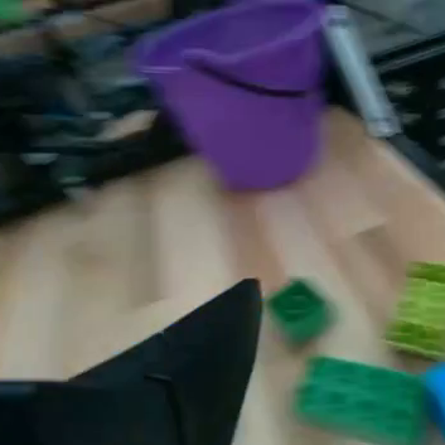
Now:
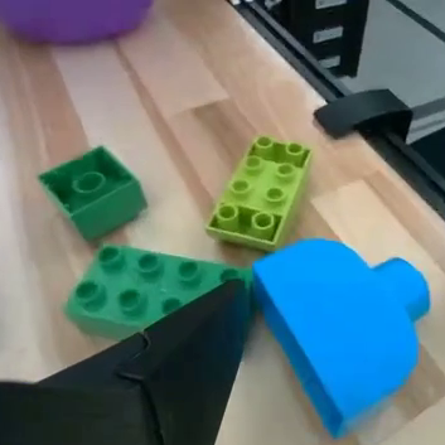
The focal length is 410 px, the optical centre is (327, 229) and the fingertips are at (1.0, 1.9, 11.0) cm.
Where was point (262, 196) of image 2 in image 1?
[426, 312]
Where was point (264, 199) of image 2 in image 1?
[427, 315]
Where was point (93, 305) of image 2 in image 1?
[313, 404]
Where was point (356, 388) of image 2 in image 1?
out of view
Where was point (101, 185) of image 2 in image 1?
[304, 307]
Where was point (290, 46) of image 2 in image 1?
[430, 169]
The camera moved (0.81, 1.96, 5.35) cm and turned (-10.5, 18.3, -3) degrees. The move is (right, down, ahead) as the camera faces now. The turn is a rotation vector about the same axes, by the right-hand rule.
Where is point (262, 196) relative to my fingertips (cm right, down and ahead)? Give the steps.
In image 1: (426, 312)
Lens distortion: small
Corrected for the turn = (426, 312) rotated by (10.5, -18.3, 3) degrees = (290, 236)
Shift in y = 236 - 196 = 40 px
Pixels from centre = 236 - 229 = 7 px
Depth = (focal length * move down - pixels from centre * move ahead) / shift = (410 * 1.96 - 7 * 5.35) / 40 = (803.6 - 37.45) / 40 = 766.15 / 40 = 19.2 cm
Right of the camera = (x - centre x) * depth / focal length = (262 - 327) * 19.2 / 410 = -3.0 cm
Down from the camera = (y - centre y) * depth / focal length = (196 - 229) * 19.2 / 410 = -1.5 cm
From the fingertips = (right, down, depth) - fingertips = (-3.0, -1.5, 19.2) - (1.0, 1.9, 11.0) = (-4.0, -3.4, 8.2) cm
Is that point where the fingertips would close? no
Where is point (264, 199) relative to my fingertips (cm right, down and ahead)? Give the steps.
In image 1: (427, 315)
Lens distortion: small
Corrected for the turn = (427, 315) rotated by (10.5, -18.3, 3) degrees = (291, 238)
Shift in y = 238 - 199 = 39 px
Pixels from centre = 238 - 229 = 9 px
Depth = (focal length * move down - pixels from centre * move ahead) / shift = (410 * 1.96 - 9 * 5.35) / 39 = (803.6 - 48.15) / 39 = 755.45 / 39 = 19.4 cm
Right of the camera = (x - centre x) * depth / focal length = (264 - 327) * 19.4 / 410 = -3.0 cm
Down from the camera = (y - centre y) * depth / focal length = (199 - 229) * 19.4 / 410 = -1.4 cm
From the fingertips = (right, down, depth) - fingertips = (-3.0, -1.4, 19.4) - (1.0, 1.9, 11.0) = (-4.0, -3.3, 8.4) cm
Is that point where the fingertips would close? no
